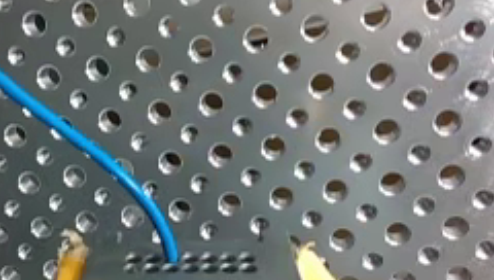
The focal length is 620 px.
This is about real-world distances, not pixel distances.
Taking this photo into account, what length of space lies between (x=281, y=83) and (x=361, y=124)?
0.106 ft

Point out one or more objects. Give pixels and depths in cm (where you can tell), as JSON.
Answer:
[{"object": "blue cable", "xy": [50, 120]}, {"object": "perforated table", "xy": [410, 79], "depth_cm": 22.4}]

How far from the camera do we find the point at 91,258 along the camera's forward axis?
12.6cm

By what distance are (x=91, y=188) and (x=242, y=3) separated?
92mm

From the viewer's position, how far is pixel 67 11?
0.23 meters

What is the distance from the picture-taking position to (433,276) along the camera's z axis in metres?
0.24

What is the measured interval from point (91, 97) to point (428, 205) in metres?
0.13

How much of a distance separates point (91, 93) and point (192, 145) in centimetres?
4.3

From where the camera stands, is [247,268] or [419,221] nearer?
[247,268]

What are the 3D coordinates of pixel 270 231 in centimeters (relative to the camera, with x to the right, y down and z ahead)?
(0.9, 3.6, 24.2)

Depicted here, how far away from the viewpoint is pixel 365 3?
0.717ft

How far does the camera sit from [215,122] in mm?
232

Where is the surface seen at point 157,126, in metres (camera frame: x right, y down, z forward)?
(-0.034, -0.005, 0.234)

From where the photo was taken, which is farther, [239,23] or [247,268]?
[239,23]

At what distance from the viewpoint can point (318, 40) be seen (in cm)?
22.3

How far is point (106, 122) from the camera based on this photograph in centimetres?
23.9

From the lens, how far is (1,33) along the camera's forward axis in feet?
0.75

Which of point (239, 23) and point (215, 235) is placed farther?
point (215, 235)
